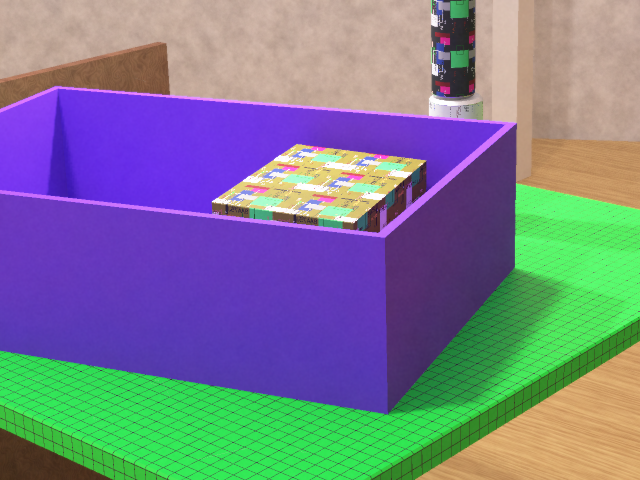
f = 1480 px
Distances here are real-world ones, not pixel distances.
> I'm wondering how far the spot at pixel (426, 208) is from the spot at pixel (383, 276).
about 0.4 feet
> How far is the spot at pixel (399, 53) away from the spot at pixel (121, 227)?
about 12.4 feet
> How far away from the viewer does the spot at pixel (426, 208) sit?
about 4.5 feet
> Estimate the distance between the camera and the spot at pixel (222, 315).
about 4.5 feet
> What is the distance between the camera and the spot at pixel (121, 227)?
about 4.6 feet
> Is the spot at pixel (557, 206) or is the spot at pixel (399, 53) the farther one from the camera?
the spot at pixel (399, 53)
